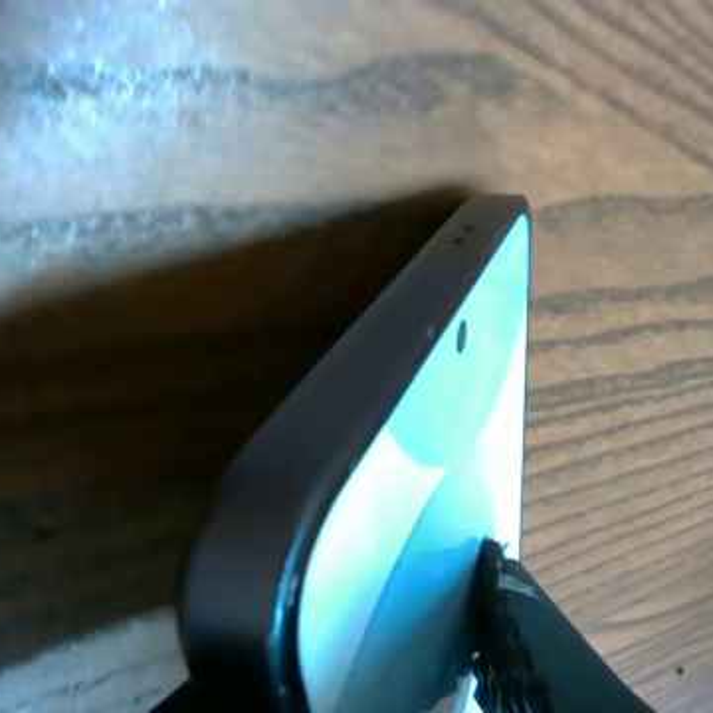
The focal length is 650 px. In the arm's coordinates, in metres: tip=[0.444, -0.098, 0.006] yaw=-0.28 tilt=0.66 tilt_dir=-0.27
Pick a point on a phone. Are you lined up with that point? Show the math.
Phone: pixel (369, 486)
Going straight down, the gripper lands at: (407, 585)
Gap right in the image ≈ -0.018 m
Gap up in the image ≈ 0.038 m
Image right, in the arm's axes = (cos(yaw), sin(yaw)) = (cos(-0.28), sin(-0.28)) = (0.961, -0.276)
Image up, in the arm's axes = (-sin(yaw), cos(yaw)) = (0.276, 0.961)
Move = gap right * image right + gap up * image up = -0.018 * (0.961, -0.276) + 0.038 * (0.276, 0.961) = (-0.007, 0.041) m
Target = tip + move = (0.444, -0.098) + (-0.007, 0.041) = (0.437, -0.057) m
Length of the move = sqrt((-0.007)^2 + 0.041^2) = 0.042 m
Lined up (within 0.02 m)? 0.042 >= 0.02, so no
